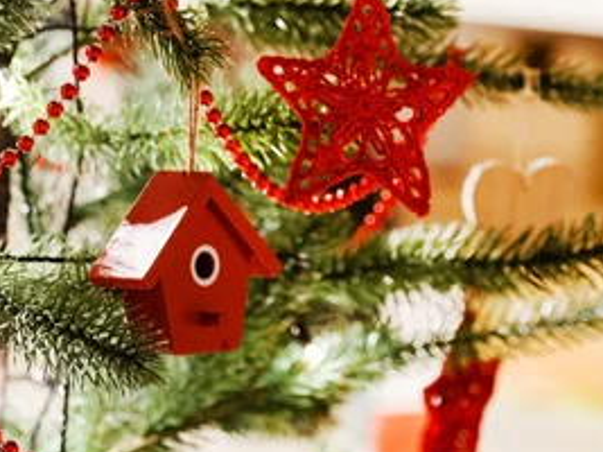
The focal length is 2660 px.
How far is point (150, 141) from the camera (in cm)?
116.1
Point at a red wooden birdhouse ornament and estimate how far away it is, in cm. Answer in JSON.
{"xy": [186, 263], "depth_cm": 104.5}
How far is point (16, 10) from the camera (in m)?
1.03
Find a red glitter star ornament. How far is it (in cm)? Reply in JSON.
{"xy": [364, 109], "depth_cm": 110.8}
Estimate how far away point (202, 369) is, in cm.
122.6
